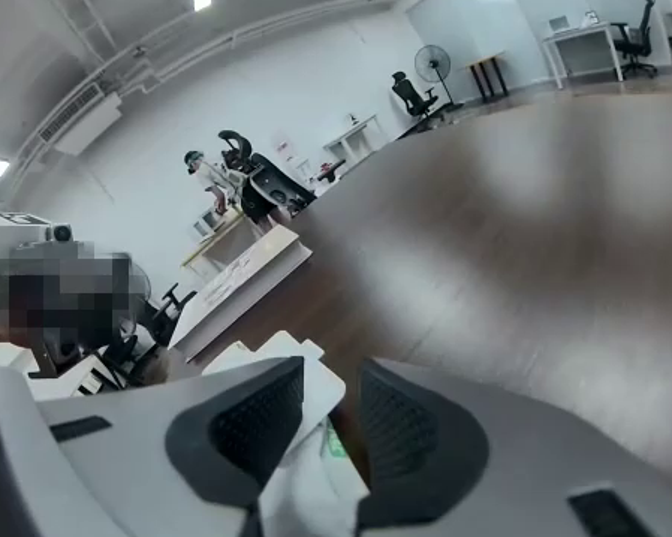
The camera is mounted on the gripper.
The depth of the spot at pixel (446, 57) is 120.8 inches.
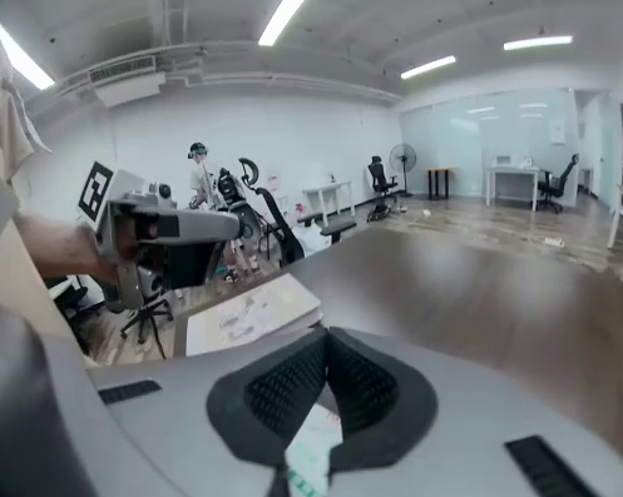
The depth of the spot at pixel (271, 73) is 91.1 inches.
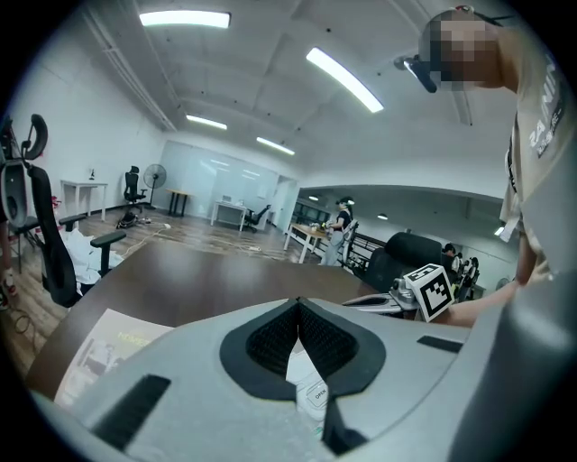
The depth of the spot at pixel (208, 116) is 138.5 inches.
